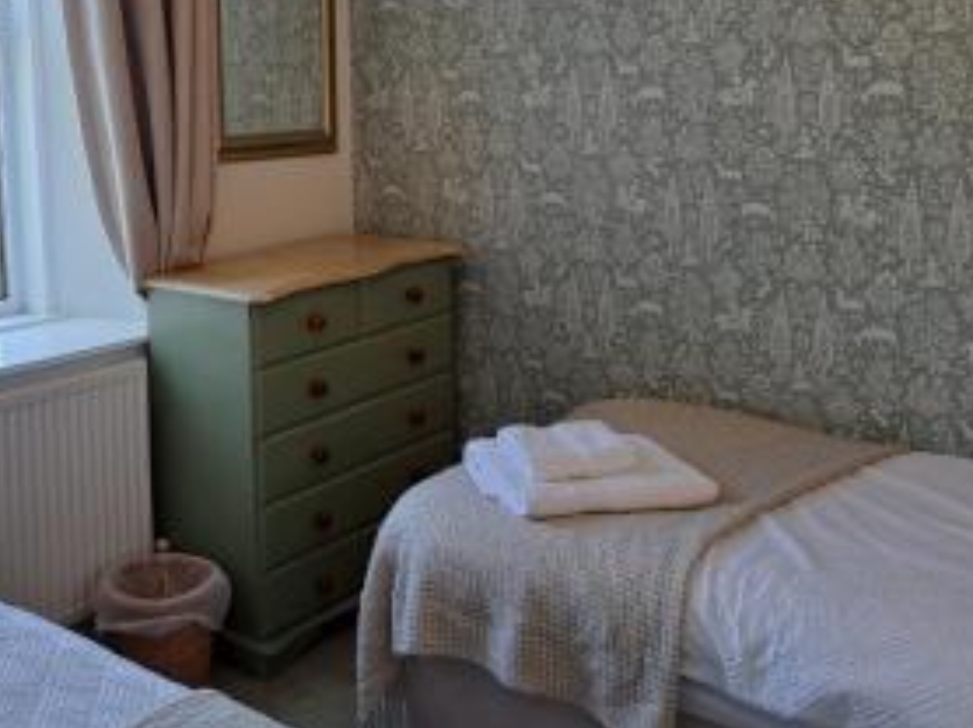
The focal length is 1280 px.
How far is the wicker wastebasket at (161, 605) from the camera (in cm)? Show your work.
Edges: (95, 585), (224, 625)
Actual size ≈ 29.6 cm
Size in pixels = sqrt((224 - 95)^2 + (625 - 585)^2) = 135 px
Depth = focal length * actual size / size in pixels = 1280 * 29.6 / 135 = 280.7 cm
